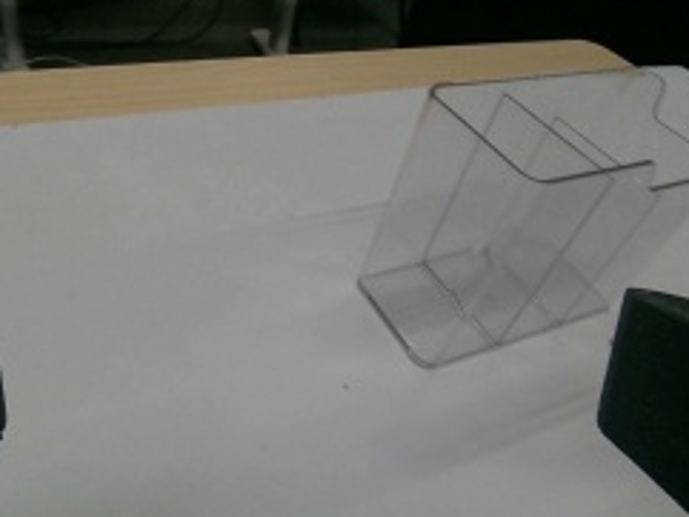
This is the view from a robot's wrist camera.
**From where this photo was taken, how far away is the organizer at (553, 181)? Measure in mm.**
Somewhere near 201 millimeters.

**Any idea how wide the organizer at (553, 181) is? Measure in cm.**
It's about 14.5 centimeters across.

